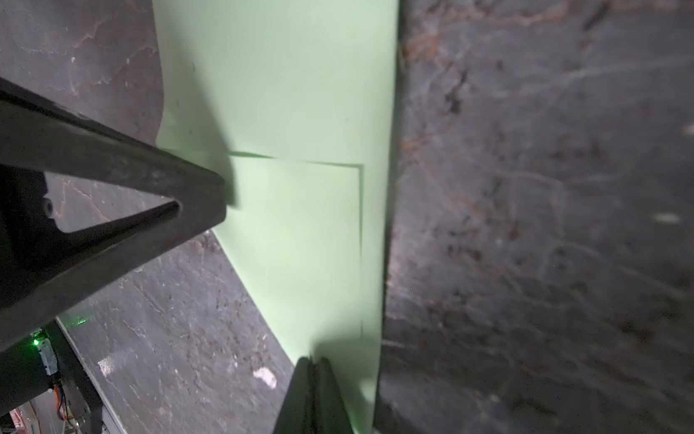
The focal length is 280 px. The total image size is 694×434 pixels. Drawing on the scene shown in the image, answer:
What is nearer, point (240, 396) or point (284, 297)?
point (284, 297)

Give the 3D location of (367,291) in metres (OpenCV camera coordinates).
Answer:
(0.005, 0.020, 0.081)

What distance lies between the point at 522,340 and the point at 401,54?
65 mm

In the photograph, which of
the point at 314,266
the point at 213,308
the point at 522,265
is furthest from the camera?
the point at 213,308

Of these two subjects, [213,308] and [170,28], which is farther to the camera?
[213,308]

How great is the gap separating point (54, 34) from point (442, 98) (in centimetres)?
22.4

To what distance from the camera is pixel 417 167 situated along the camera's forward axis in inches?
2.70

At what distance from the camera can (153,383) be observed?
0.564 ft

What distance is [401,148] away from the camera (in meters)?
0.069

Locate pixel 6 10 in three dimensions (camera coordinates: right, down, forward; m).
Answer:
(-0.249, -0.142, 0.174)

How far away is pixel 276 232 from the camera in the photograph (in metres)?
0.091

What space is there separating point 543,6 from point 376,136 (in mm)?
36

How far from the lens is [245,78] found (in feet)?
0.271

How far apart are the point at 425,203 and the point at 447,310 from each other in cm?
2.5

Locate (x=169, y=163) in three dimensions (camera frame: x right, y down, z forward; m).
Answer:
(-0.054, -0.015, 0.079)

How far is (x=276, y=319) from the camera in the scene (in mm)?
101

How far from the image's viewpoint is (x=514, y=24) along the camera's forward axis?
0.055 m

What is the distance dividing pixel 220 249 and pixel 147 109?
6.8 centimetres

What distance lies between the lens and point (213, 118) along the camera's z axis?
9.3 cm

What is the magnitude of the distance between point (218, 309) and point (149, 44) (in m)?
0.108

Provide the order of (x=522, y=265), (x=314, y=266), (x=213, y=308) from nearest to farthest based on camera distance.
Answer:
(x=522, y=265)
(x=314, y=266)
(x=213, y=308)

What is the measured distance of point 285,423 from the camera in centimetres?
6.5
